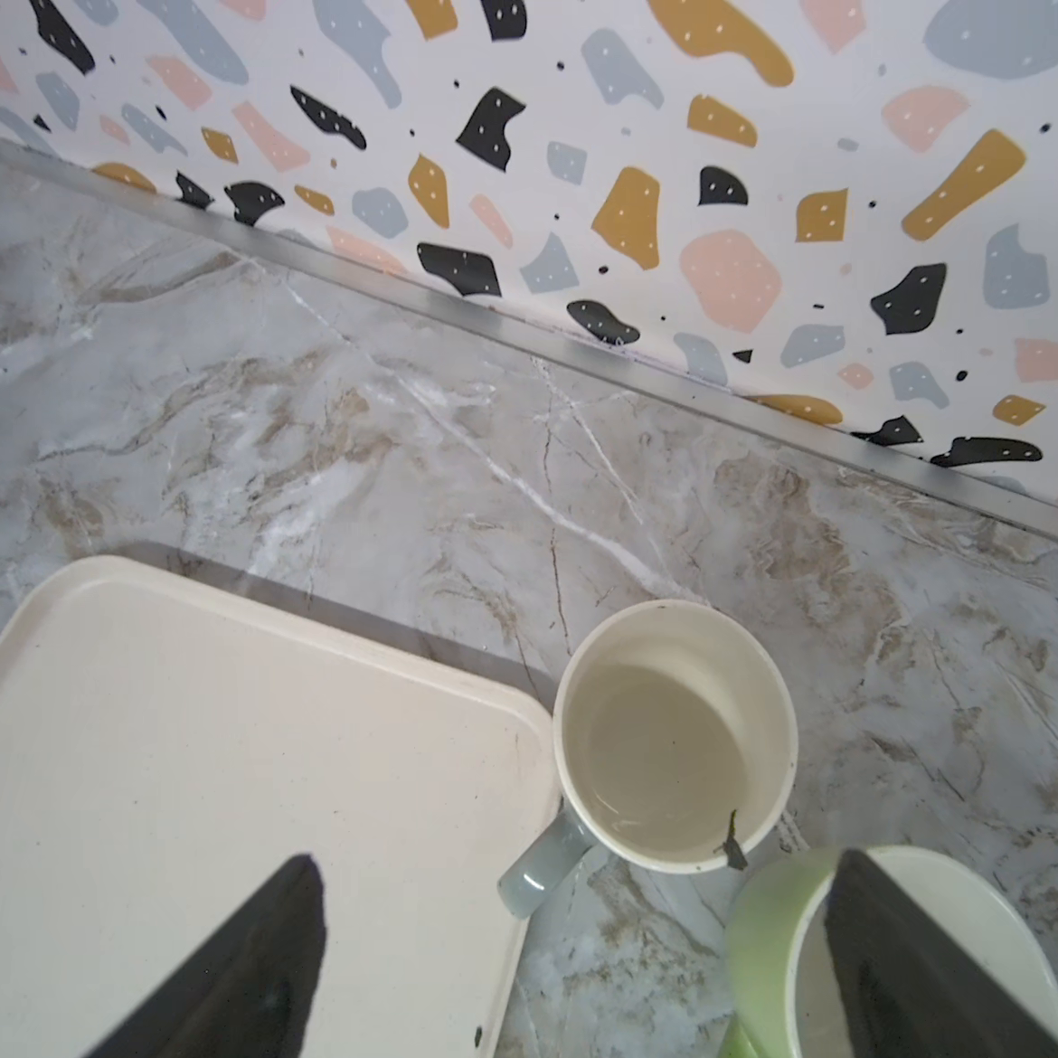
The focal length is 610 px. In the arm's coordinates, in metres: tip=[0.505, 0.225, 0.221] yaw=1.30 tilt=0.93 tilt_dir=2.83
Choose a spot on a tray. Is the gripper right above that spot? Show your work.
Tray: at (146, 751)
Where the gripper would land: (561, 877)
Offset right in the image ≈ -0.188 m
Offset up in the image ≈ 0.045 m
Image right, in the arm's axes = (cos(yaw), sin(yaw)) = (cos(1.30), sin(1.30)) = (0.267, 0.964)
Image up, in the arm's axes = (-sin(yaw), cos(yaw)) = (-0.964, 0.267)
Move = offset right × image right + offset up × image up = -0.188 × (0.267, 0.964) + 0.045 × (-0.964, 0.267) = (-0.094, -0.169) m
Goal = tip + move = (0.505, 0.225) + (-0.094, -0.169) = (0.411, 0.056) m
Length of the move = √((-0.094)² + (-0.169)²) = 0.193 m
Lined up (within 0.02 m)? 0.193 ≥ 0.02, so no
